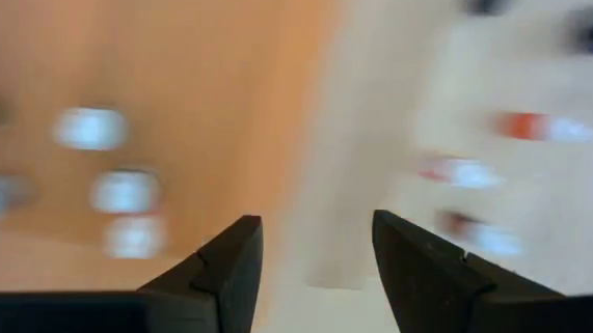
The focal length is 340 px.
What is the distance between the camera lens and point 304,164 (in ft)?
0.66

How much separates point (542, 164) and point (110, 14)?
1.035 feet

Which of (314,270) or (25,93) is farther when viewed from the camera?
(314,270)

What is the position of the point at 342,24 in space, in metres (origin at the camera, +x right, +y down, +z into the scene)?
(0.026, -0.081, 0.191)

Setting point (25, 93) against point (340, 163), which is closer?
point (25, 93)

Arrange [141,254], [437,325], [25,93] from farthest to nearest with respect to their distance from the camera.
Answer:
[141,254] → [25,93] → [437,325]

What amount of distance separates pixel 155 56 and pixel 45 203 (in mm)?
91

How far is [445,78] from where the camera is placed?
222 millimetres

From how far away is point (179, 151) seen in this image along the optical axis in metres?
0.18

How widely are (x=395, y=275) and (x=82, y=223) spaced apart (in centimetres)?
15.8

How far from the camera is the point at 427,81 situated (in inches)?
8.57

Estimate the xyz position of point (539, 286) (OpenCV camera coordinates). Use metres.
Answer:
(0.044, 0.022, 0.062)

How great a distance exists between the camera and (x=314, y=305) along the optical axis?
22.8cm

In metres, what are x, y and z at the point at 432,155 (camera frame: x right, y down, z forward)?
(0.093, -0.008, 0.232)

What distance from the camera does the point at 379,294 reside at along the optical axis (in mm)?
245

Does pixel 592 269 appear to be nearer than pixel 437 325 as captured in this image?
No

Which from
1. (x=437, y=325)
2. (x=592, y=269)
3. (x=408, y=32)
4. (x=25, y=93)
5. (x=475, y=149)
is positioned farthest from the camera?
(x=592, y=269)

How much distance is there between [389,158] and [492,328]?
0.565 feet

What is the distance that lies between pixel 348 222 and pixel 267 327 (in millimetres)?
88

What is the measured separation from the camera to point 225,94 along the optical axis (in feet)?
0.58

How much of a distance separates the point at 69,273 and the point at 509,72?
0.30 m

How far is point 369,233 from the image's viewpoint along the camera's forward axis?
0.754 feet

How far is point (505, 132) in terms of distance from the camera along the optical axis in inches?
9.85
